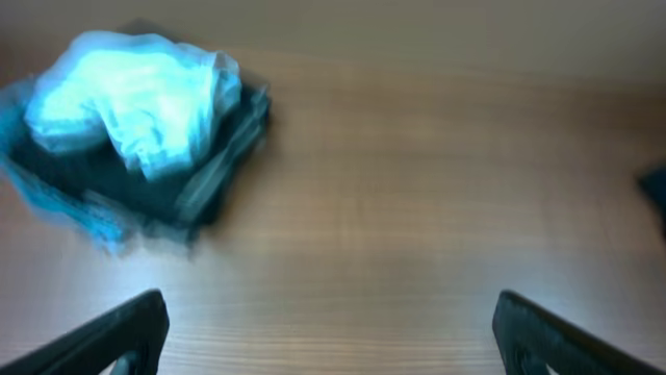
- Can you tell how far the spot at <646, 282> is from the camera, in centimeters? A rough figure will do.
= 55
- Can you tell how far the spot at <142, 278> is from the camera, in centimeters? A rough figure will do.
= 45
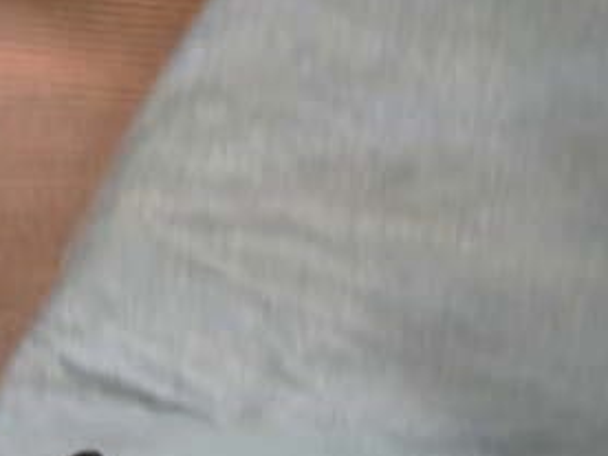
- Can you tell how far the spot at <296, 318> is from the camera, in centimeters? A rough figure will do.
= 25
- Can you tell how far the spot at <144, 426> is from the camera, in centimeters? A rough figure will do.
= 25
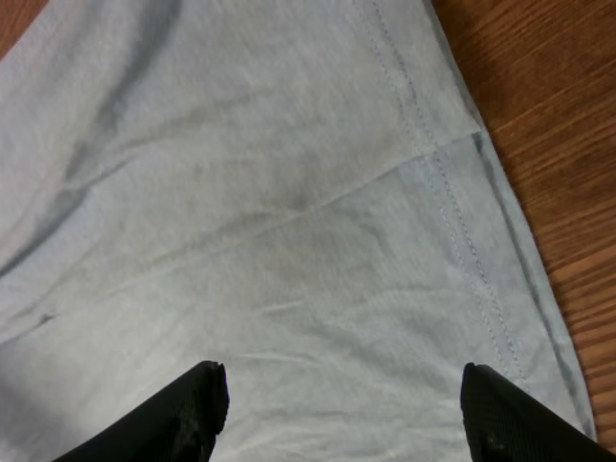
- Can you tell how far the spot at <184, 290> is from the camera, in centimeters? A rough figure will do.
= 24
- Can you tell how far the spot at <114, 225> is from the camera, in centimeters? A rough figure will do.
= 25
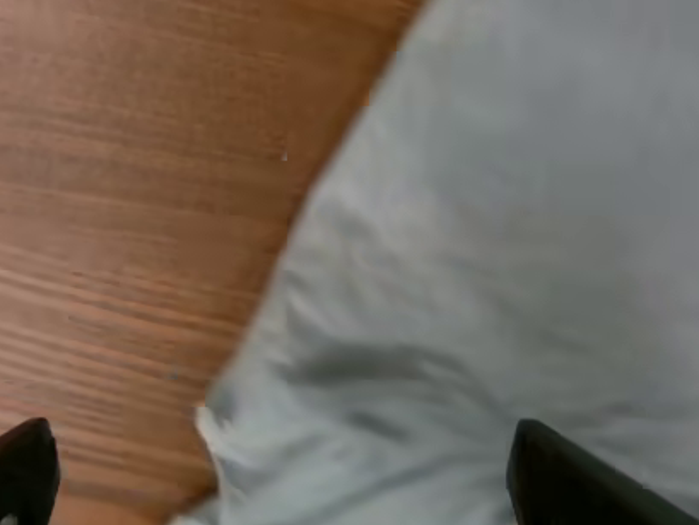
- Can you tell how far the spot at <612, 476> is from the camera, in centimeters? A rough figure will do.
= 8
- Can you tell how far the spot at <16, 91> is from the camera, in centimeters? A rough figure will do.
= 19
